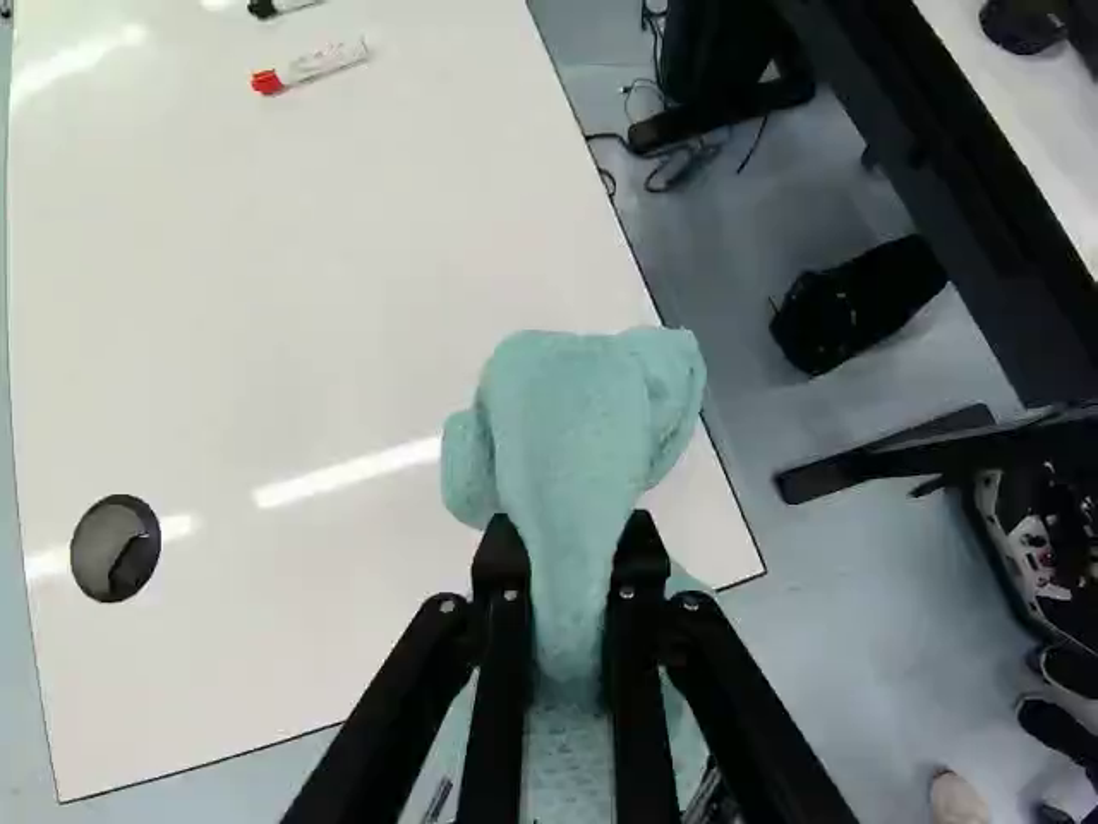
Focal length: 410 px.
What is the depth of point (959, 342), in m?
1.122
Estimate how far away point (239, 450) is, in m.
0.347
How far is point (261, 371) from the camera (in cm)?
35.8
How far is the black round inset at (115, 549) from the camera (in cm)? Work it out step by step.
True size ≈ 8.9 cm
Opposite edges: (115, 495), (115, 601)
Size in the image = 601 - 495 = 106 px
Depth = focal length * true size / size in the image = 410 * 8.9 / 106 = 34.4 cm
